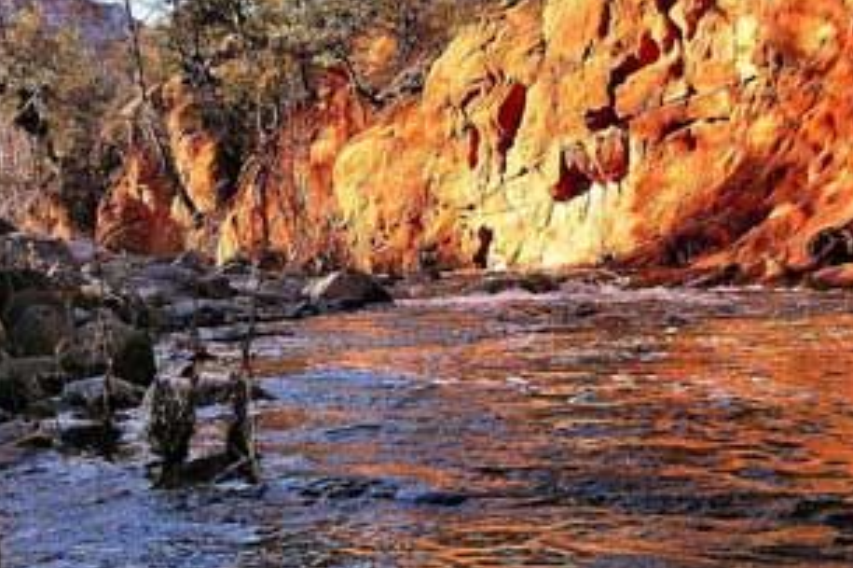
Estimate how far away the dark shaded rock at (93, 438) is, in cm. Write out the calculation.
Edges: (57, 435), (122, 437)
Real size ~ 38.9 cm
Apparent size = sqrt((122 - 57)**2 + (437 - 435)**2) = 65 px
Focal length ~ 1350 px
Depth = focal length * real size / apparent size = 1350 * 38.9 / 65 = 807.9 cm
